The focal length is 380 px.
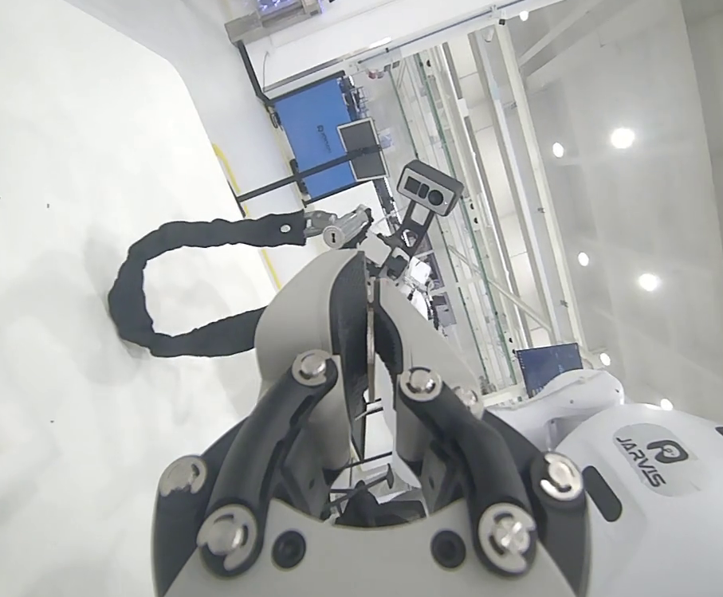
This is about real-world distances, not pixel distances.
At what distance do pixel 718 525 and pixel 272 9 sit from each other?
14.255ft

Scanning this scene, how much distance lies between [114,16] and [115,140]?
2092 millimetres

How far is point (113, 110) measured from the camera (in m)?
0.451

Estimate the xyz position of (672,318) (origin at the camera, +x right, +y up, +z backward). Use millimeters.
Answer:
(3575, -234, -4247)

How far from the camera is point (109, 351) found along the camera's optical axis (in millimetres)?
345

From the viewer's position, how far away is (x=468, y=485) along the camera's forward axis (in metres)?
0.070

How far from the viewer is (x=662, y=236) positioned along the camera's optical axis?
13.126 feet

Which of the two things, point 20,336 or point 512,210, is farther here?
point 512,210

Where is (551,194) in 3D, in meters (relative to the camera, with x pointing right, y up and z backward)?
(2.569, 1.410, -5.017)

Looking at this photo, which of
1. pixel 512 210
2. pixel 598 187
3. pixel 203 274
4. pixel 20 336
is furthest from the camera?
pixel 512 210

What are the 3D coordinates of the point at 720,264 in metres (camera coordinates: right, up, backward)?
(3.607, 0.336, -3.616)

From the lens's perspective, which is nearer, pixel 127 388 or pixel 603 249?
pixel 127 388

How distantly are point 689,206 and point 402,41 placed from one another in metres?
3.369

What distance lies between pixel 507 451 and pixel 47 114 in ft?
1.571

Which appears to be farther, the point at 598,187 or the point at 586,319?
the point at 586,319

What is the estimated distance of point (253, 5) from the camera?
3.274 meters

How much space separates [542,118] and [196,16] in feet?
13.527

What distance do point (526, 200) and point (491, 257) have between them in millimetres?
927

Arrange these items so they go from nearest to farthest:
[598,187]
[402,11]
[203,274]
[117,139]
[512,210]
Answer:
[117,139]
[203,274]
[402,11]
[598,187]
[512,210]

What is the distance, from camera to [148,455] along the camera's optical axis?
0.352 meters

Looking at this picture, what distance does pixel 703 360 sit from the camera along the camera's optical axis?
4.103 meters

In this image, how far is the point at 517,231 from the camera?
520.0cm

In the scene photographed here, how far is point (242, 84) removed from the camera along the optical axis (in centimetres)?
350.0
